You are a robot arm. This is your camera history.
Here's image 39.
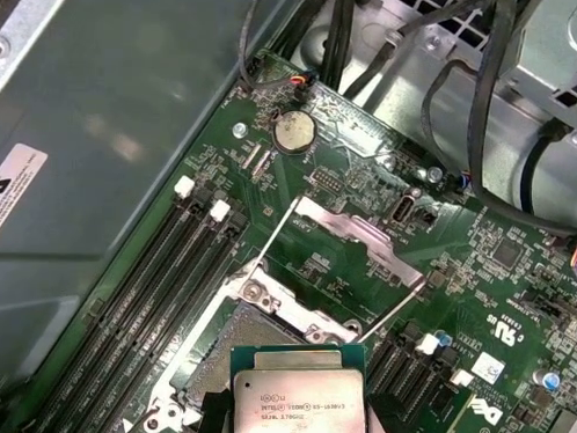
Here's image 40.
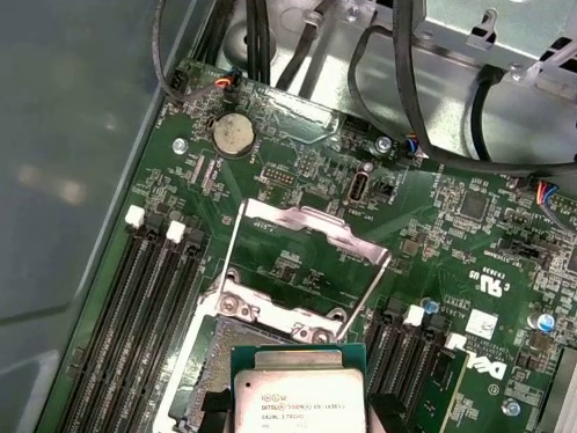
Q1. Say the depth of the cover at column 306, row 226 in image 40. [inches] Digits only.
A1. 8.8

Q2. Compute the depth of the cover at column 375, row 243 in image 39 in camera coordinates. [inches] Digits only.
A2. 9.0

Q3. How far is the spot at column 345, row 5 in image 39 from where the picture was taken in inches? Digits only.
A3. 9.7

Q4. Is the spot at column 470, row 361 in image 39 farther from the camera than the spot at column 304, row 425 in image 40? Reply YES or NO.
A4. YES

